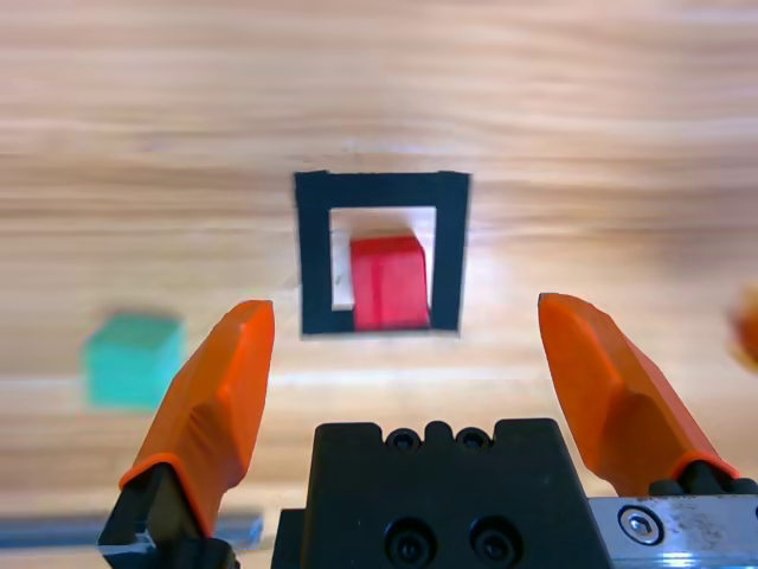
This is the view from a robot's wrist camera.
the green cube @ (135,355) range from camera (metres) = 0.255
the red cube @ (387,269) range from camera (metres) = 0.267
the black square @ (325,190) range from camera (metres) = 0.271
